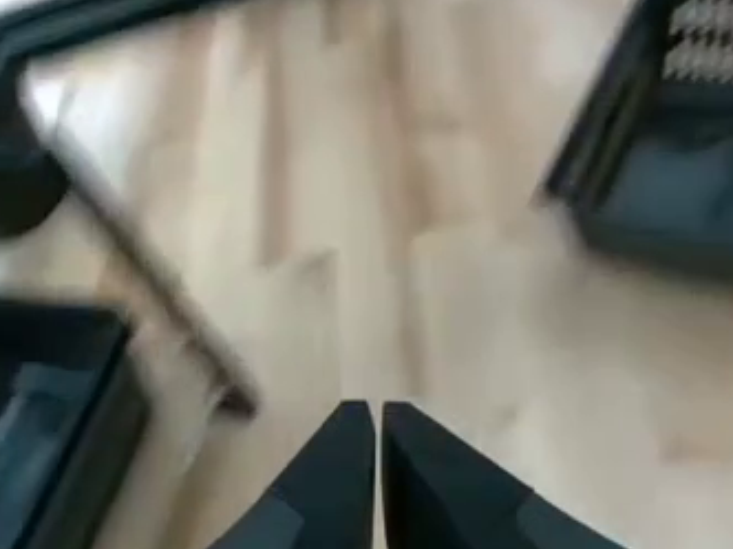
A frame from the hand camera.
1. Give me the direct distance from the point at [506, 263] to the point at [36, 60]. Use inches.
18.6
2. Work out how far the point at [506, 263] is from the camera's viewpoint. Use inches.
14.4
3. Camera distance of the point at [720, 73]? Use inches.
15.6
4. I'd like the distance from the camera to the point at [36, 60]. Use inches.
24.0
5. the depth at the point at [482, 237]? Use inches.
14.9
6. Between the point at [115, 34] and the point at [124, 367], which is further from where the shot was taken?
point at [115, 34]
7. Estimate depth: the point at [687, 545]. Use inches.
10.7
